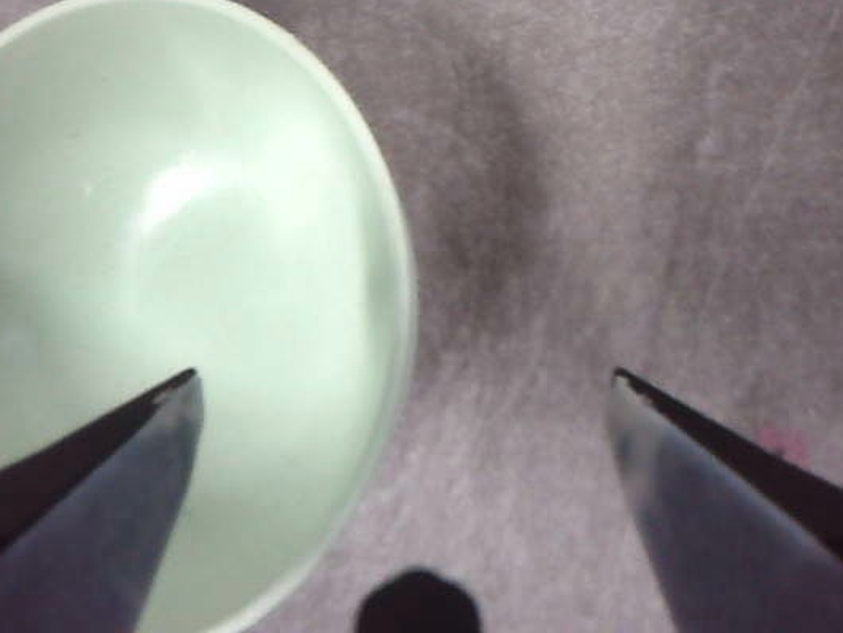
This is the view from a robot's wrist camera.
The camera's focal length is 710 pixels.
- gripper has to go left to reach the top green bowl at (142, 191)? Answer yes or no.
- Yes.
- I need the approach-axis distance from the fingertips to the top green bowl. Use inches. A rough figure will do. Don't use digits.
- Three inches.
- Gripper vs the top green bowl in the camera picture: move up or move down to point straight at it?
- Up.
